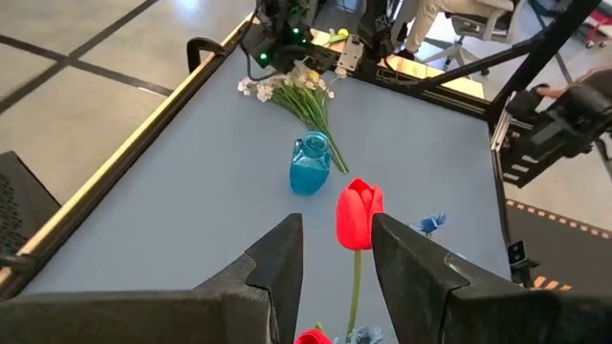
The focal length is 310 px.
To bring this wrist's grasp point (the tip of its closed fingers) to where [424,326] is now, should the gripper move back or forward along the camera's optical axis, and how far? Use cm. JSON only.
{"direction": "back", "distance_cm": 4.2}

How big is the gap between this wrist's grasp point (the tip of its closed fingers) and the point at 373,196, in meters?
0.094

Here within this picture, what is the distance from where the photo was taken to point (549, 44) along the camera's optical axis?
67.0cm

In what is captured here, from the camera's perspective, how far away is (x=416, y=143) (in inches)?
29.24

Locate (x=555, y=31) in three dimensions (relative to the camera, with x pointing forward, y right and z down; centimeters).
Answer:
(65.0, 52.2, -30.6)

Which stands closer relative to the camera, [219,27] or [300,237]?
[300,237]

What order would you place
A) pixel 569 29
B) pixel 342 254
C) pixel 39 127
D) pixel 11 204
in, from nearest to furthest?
pixel 342 254
pixel 569 29
pixel 11 204
pixel 39 127

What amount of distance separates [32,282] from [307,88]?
60.1 centimetres

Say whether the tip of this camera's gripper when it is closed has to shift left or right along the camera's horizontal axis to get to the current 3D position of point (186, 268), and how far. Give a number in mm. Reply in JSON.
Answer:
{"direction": "left", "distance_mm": 197}

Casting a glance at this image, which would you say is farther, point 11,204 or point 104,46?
point 104,46

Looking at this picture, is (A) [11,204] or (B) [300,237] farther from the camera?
(A) [11,204]

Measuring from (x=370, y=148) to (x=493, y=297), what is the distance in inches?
26.42

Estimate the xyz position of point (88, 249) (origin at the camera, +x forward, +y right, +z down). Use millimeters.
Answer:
(462, -333, 113)

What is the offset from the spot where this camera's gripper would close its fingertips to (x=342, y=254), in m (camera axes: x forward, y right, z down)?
(0.425, 0.048, 0.119)

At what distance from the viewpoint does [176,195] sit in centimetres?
54.3

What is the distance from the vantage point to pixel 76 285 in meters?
0.430

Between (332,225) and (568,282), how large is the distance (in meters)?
1.708

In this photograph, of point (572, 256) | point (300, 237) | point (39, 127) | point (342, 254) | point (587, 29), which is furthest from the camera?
point (587, 29)

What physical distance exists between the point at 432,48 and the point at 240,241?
9.061ft

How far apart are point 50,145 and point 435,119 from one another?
1.695 meters

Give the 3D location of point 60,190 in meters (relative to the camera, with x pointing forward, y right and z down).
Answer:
(1.336, -1.084, 0.069)

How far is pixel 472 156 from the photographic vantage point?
75.1cm

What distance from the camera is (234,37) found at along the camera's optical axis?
0.840m

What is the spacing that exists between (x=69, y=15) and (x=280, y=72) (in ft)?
7.218

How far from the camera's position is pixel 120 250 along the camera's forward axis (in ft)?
1.541

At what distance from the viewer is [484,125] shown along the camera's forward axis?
83.4 centimetres

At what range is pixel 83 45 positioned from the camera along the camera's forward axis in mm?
1915
